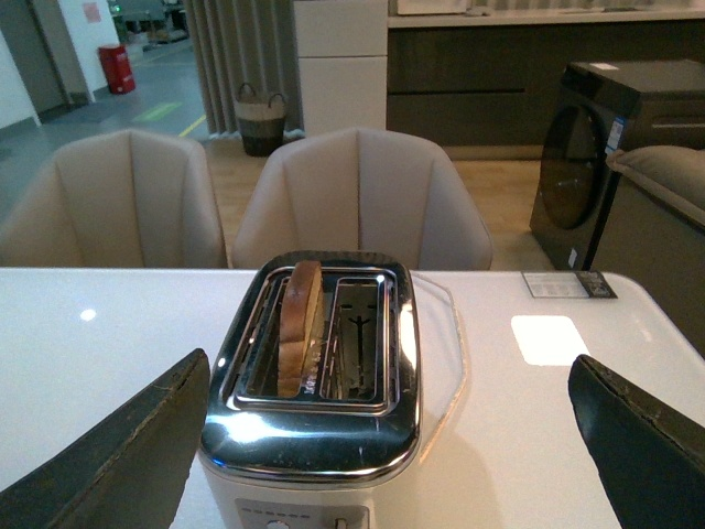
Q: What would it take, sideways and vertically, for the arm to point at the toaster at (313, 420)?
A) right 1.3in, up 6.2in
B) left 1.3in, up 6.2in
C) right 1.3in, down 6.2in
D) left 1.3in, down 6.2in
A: D
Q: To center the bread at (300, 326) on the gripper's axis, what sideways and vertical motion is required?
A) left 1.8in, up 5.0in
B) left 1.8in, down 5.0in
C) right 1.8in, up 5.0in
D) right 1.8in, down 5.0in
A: B
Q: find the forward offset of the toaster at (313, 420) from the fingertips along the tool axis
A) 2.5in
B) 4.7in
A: B
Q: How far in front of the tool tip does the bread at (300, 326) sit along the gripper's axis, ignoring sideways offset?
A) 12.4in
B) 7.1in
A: B
